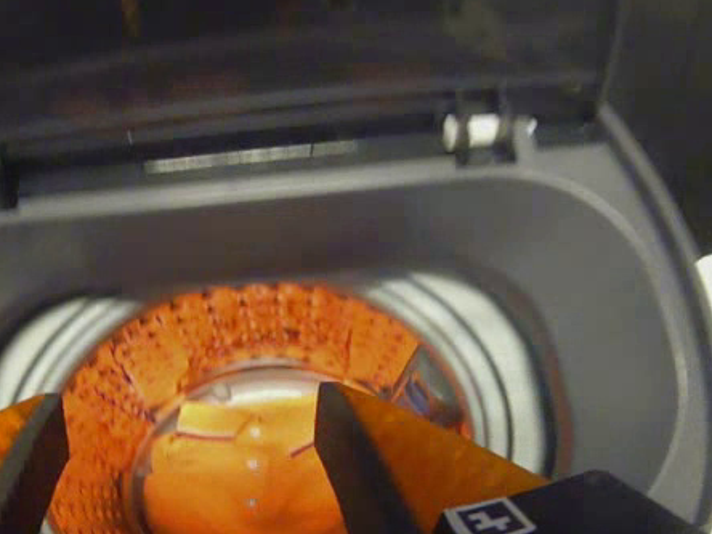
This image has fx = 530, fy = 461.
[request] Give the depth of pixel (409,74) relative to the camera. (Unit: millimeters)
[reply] 237 millimeters.
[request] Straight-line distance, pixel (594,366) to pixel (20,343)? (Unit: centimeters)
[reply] 27.9 centimeters.
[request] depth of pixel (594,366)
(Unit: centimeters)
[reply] 23.3 centimeters.
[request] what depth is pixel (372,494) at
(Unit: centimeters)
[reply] 10.7 centimeters.
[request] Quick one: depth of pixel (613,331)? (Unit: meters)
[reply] 0.222 meters.
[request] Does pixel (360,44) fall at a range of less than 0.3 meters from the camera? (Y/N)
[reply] Y.
